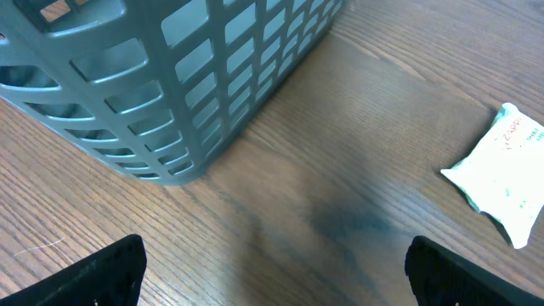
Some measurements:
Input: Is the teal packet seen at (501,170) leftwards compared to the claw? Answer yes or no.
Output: no
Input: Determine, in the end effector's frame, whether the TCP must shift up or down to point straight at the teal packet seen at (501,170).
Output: down
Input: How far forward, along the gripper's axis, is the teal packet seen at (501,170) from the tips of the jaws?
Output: around 15 cm
